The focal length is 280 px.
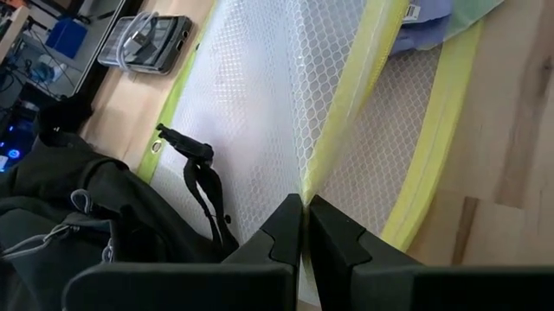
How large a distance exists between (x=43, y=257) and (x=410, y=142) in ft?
0.817

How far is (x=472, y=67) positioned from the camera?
144 millimetres

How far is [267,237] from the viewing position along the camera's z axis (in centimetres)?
6.9

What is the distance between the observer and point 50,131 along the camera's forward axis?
36.2 centimetres

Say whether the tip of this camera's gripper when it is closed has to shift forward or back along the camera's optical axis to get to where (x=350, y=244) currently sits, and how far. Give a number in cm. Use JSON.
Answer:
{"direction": "back", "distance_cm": 4.3}

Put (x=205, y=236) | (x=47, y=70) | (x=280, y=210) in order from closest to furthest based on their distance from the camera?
(x=280, y=210) < (x=205, y=236) < (x=47, y=70)

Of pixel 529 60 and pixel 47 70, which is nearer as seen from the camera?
pixel 529 60

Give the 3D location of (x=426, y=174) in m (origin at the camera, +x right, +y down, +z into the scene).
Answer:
(0.073, 0.008, 0.139)

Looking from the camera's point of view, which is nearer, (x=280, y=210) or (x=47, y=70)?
(x=280, y=210)

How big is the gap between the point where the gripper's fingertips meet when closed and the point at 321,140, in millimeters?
27

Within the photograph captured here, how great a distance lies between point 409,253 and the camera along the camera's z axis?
13.2 centimetres

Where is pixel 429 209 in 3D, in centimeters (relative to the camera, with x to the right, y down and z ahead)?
(7.2, 2.5, 13.3)

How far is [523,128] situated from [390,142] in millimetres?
57

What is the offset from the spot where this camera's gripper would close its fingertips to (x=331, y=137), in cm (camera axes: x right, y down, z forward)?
(1.1, -2.7, 0.3)

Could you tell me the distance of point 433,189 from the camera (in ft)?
0.442

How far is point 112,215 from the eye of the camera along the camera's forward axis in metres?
0.181

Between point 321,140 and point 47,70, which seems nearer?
point 321,140

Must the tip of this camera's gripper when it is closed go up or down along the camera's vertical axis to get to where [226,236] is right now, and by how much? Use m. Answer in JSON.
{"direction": "down", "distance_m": 0.029}

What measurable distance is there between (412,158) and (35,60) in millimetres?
2799

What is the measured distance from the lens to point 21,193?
0.888 feet

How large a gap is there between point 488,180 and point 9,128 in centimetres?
273.3

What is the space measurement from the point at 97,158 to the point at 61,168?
38 mm

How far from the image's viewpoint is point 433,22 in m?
0.158

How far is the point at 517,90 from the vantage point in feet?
0.427

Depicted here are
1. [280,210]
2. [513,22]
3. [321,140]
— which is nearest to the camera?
[280,210]

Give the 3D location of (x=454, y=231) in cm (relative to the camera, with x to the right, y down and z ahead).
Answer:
(7.9, 3.3, 12.5)

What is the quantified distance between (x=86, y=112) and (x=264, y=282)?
45.2cm
